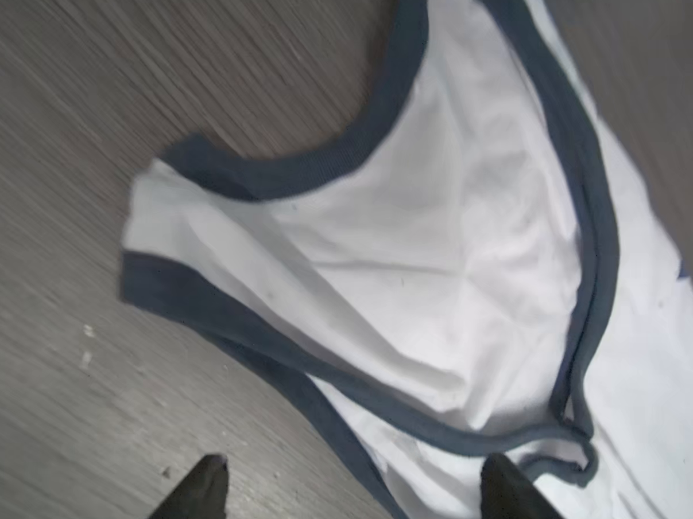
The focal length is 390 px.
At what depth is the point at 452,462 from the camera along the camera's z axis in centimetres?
22.0

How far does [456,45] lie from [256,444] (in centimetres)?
20.9

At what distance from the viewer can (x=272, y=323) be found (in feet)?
0.580

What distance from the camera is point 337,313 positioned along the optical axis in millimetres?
187

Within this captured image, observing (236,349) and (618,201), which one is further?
(618,201)

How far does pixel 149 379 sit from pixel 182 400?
1.7cm

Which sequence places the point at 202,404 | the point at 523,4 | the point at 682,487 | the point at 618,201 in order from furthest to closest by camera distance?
the point at 682,487 → the point at 618,201 → the point at 523,4 → the point at 202,404

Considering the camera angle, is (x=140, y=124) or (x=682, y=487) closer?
(x=140, y=124)

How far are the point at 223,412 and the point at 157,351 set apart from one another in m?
0.039

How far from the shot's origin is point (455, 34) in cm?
19.8

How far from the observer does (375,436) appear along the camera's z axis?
0.200m

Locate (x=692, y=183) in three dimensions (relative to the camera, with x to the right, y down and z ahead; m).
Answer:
(0.244, -0.050, 0.277)

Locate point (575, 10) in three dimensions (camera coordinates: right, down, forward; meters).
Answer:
(0.131, -0.134, 0.225)

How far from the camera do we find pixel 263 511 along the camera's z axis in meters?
0.183

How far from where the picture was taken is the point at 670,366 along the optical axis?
0.285 meters

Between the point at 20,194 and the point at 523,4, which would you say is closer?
the point at 20,194

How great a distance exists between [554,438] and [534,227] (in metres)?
0.127

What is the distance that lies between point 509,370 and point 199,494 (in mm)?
199

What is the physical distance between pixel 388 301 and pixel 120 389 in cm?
12.5

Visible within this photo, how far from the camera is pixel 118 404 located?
157 millimetres

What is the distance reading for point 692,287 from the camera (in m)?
0.287

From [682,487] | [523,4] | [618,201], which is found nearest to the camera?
[523,4]

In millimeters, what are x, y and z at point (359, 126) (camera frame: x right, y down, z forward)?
(6, -59, 184)
